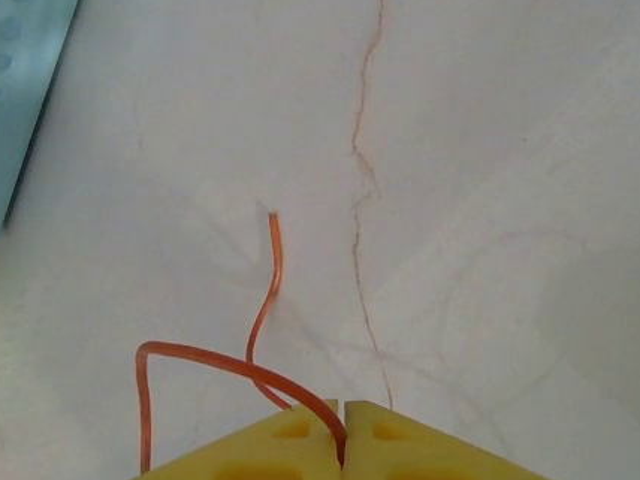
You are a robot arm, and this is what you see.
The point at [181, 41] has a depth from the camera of 17.8 centimeters.
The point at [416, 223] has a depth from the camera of 13.2 centimeters.
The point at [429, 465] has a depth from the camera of 7.2 centimeters.
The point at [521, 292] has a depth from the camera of 11.7 centimeters.
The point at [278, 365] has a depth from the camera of 16.8 centimeters.
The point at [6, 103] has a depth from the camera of 22.4 centimeters.
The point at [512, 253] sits 11.7 centimeters from the camera.
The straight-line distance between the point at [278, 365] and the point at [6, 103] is 14.9 centimeters.
